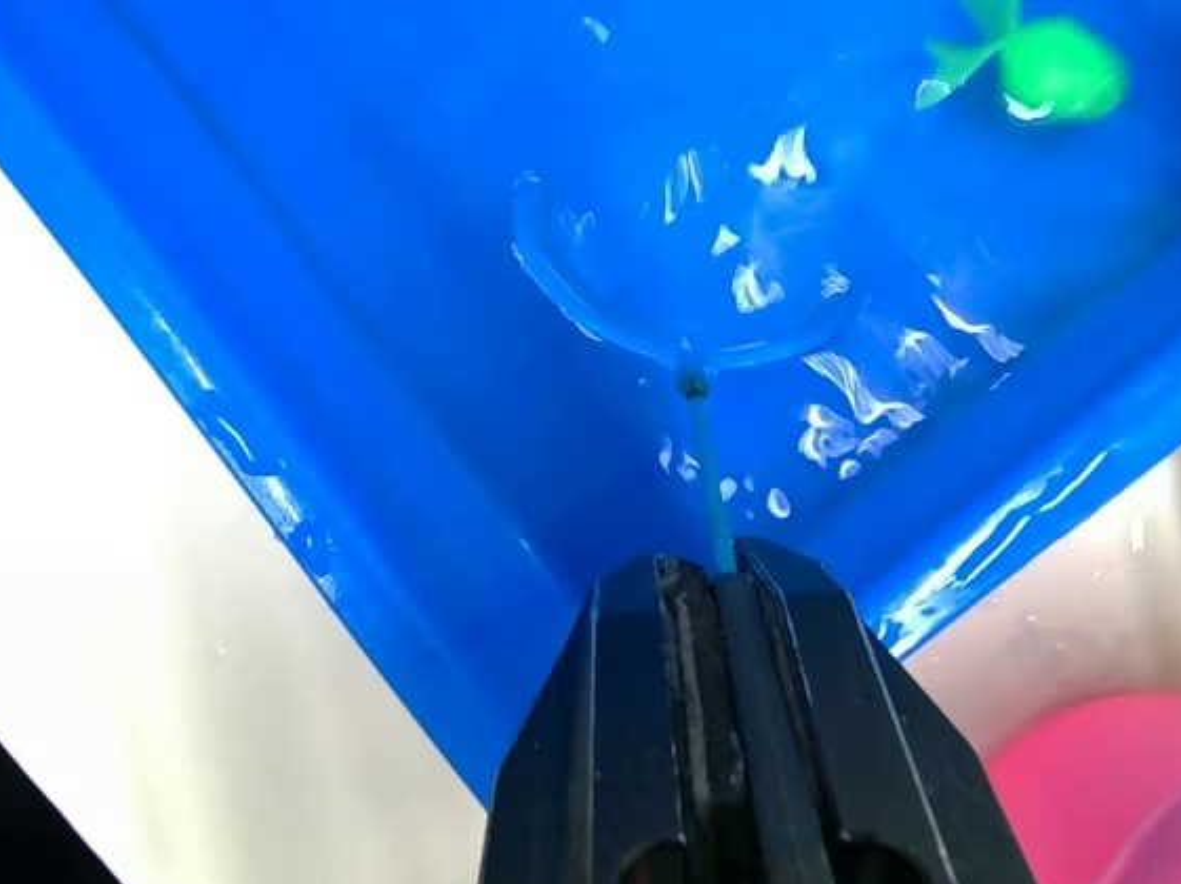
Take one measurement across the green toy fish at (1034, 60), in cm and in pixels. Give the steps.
Real span ≈ 3.7 cm
Opposite edges: (931, 51), (1126, 69)
Span in pixels = √((1126 − 931)² + (69 − 51)²) = 196 px
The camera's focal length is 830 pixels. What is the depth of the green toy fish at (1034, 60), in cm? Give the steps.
Depth = focal length × real span / span in pixels = 830 × 3.7 / 196 = 15.7 cm
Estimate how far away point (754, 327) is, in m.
0.159
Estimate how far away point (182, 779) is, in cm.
19.8
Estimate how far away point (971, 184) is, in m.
0.163
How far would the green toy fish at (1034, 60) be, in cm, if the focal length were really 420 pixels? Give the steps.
Depth = focal length × real span / span in pixels = 420 × 3.7 / 196 = 7.9 cm
